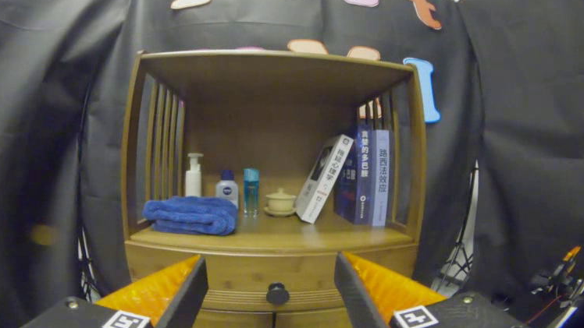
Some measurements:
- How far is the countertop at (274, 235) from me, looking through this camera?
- 48.7 centimeters
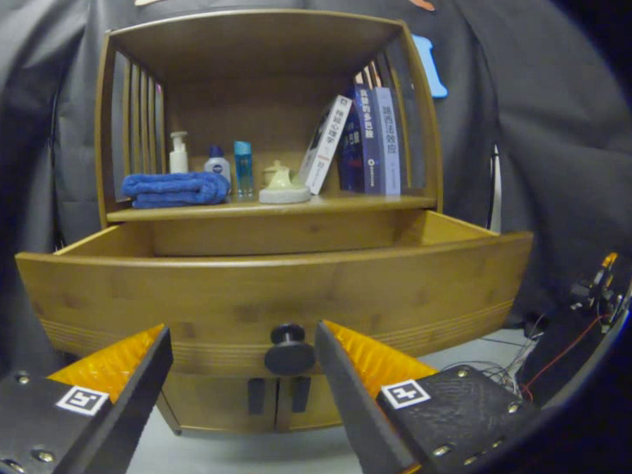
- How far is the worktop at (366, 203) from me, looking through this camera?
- 42.8 centimeters
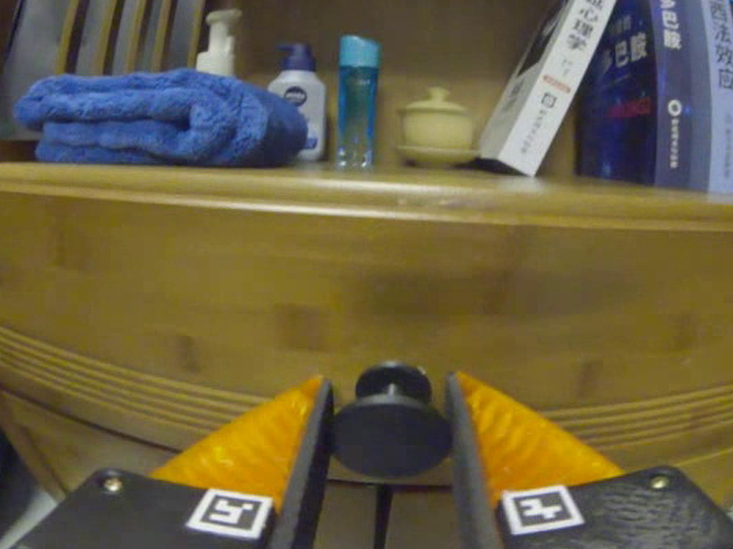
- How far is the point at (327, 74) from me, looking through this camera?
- 46.6 centimeters
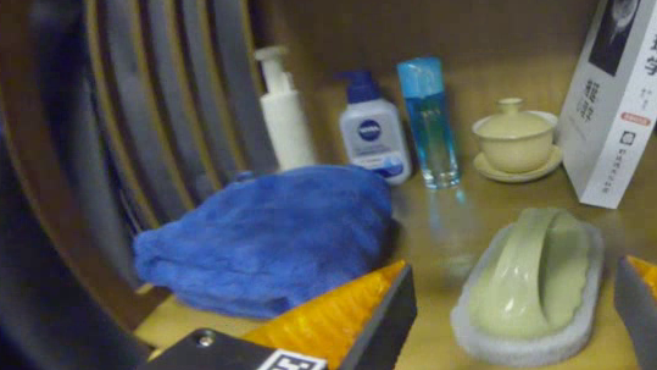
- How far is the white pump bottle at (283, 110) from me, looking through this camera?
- 41.5 centimeters
